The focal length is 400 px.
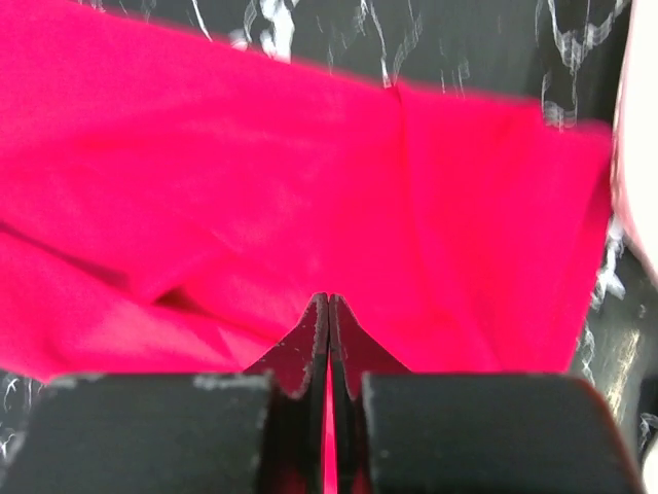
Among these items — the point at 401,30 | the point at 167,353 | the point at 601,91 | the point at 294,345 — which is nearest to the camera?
the point at 294,345

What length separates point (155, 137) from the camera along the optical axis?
23.3cm

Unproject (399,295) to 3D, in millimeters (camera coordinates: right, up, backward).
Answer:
(35, -23, -210)

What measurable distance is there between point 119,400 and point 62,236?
10.82 inches

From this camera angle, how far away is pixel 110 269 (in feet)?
0.808

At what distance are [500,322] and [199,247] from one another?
0.545ft

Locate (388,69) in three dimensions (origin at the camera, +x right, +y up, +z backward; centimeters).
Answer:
(2.9, 9.5, -20.9)

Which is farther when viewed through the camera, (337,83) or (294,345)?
(337,83)

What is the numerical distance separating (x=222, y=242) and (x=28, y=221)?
0.475 ft

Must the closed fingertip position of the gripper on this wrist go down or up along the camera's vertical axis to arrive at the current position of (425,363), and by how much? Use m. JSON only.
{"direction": "down", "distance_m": 0.038}

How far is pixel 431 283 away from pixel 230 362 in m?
0.119

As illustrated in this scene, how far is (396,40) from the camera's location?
0.207 meters

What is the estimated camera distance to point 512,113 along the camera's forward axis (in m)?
0.194

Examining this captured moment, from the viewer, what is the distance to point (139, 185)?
238 millimetres

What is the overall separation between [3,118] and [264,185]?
0.183m

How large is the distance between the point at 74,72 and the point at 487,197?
25.3cm

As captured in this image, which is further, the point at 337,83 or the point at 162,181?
the point at 162,181

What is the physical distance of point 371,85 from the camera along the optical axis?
210 mm

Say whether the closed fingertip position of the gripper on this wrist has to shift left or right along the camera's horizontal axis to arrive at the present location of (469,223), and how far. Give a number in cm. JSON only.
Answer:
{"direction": "right", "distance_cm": 7.0}

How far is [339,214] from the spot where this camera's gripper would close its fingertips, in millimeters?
77

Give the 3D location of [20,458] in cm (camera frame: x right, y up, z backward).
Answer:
(-2.4, -1.6, -3.0)

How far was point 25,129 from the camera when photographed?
0.253 m

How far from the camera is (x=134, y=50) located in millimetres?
236

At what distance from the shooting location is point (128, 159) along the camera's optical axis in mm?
240

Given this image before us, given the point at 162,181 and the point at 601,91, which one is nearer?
the point at 601,91

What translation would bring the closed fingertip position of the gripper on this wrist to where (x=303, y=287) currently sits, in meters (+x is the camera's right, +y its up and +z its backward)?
(-0.014, 0.000, -0.072)

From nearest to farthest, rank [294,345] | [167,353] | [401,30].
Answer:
[294,345] < [401,30] < [167,353]
